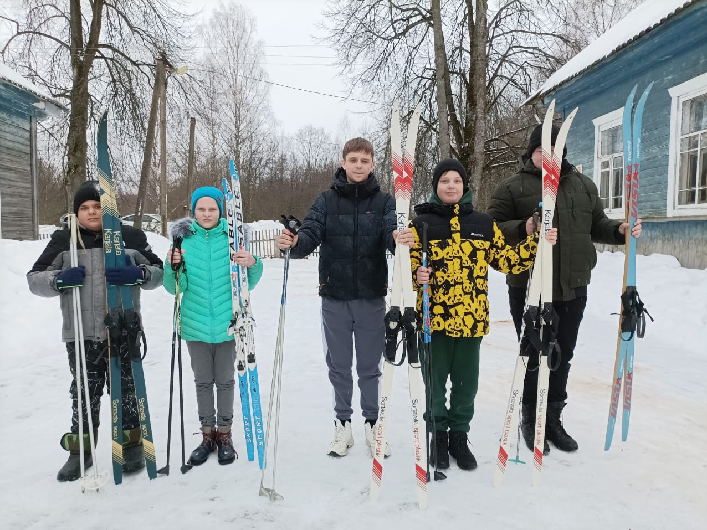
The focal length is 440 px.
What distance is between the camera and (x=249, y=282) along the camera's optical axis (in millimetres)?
2682

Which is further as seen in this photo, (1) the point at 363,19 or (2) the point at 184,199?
(2) the point at 184,199

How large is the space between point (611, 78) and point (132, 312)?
930 cm

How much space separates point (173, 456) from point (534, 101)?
421 inches

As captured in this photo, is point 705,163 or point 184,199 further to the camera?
point 184,199

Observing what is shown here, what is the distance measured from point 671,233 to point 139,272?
7798mm

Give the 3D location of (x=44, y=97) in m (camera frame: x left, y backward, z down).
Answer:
(6.91, -9.73, -3.75)

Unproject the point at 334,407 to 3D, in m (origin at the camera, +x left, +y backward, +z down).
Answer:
(0.12, -2.71, 0.89)

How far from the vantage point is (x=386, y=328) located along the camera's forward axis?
7.63 feet

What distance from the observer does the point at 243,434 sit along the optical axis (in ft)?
9.67

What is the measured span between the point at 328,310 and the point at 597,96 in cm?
896

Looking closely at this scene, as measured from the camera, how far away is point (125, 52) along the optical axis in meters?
13.1

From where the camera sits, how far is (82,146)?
11.5 metres

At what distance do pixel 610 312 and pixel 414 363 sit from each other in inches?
207

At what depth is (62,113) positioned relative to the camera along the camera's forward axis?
39.1ft

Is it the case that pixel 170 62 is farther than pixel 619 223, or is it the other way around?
pixel 170 62

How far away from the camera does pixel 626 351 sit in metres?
2.80

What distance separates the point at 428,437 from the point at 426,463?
6.9 inches

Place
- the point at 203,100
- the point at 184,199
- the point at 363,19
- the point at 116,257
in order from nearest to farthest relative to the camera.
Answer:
1. the point at 116,257
2. the point at 363,19
3. the point at 203,100
4. the point at 184,199

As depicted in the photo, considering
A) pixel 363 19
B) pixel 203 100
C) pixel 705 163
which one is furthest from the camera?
pixel 203 100

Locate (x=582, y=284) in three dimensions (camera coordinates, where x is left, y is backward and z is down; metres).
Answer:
(-1.41, -2.67, 0.12)

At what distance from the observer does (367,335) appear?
2656 mm

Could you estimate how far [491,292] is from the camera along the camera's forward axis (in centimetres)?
864
